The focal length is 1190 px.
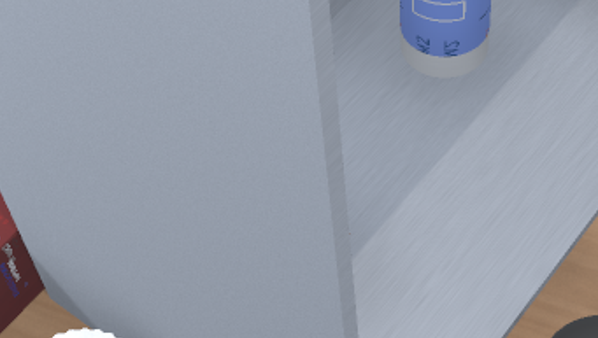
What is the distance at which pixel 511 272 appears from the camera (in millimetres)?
496

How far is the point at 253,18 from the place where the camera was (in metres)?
0.244

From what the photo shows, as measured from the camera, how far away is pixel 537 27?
580mm

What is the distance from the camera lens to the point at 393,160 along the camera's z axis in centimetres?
53.7

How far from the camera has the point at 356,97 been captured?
562 millimetres
